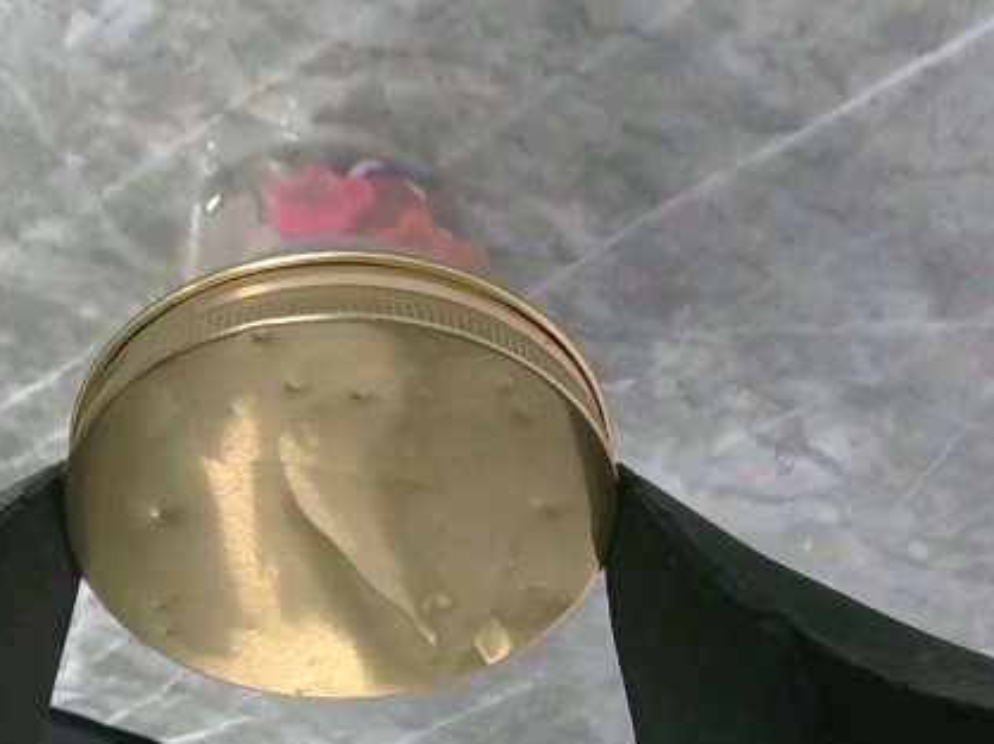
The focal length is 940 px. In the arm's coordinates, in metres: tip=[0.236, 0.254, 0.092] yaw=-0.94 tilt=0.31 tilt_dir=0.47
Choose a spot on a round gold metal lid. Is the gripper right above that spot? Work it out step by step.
Round gold metal lid: at (343, 474)
Going straight down, the gripper lands at: (341, 491)
Offset right in the picture: about 0.000 m
Offset up in the picture: about 0.016 m
Picture right, in the arm's axes = (cos(yaw), sin(yaw)) = (cos(-0.94), sin(-0.94)) = (0.590, -0.808)
Picture up, in the arm's axes = (-sin(yaw), cos(yaw)) = (0.808, 0.590)
Move = offset right * picture right + offset up * picture up = 0.000 * (0.590, -0.808) + 0.016 * (0.808, 0.590) = (0.013, 0.009) m
Goal = tip + move = (0.236, 0.254) + (0.013, 0.009) = (0.249, 0.263) m
Length of the move = sqrt(0.013^2 + 0.009^2) = 0.016 m
Lined up (within 0.02 m)? 0.016 < 0.02, so yes
